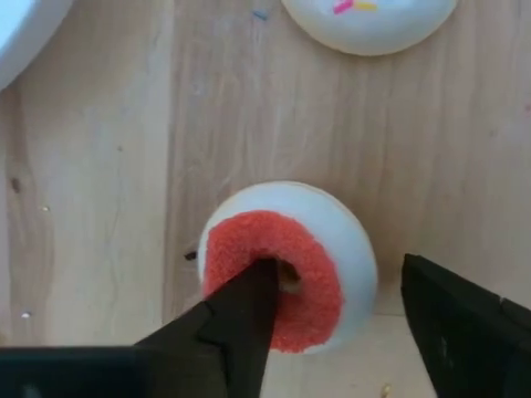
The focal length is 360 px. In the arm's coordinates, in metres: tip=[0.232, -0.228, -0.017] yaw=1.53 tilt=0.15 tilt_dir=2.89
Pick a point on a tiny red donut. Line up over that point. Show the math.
Tiny red donut: at (289, 265)
Where the gripper would land: (334, 265)
Gap right in the image ≈ -0.014 m
Gap up in the image ≈ 0.005 m
Image right, in the arm's axes = (cos(yaw), sin(yaw)) = (cos(1.53), sin(1.53)) = (0.041, 0.999)
Image up, in the arm's axes = (-sin(yaw), cos(yaw)) = (-0.999, 0.041)
Move = gap right × image right + gap up × image up = -0.014 × (0.041, 0.999) + 0.005 × (-0.999, 0.041) = (-0.006, -0.014) m
Goal = tip + move = (0.232, -0.228) + (-0.006, -0.014) = (0.226, -0.242) m
Length of the move = √((-0.006)² + (-0.014)²) = 0.015 m
Lined up before moving (within 0.02 m)? 0.015 < 0.02, so yes
